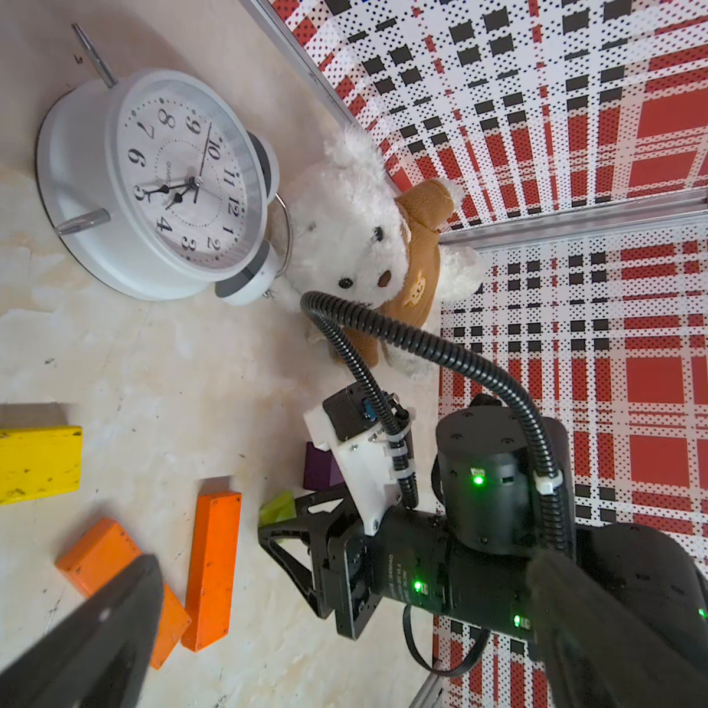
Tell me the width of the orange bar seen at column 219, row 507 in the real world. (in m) 0.030
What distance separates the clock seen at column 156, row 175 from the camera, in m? 0.202
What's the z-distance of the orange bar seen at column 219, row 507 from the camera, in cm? 27.2
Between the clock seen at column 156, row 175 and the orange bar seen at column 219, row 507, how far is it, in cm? 19.7
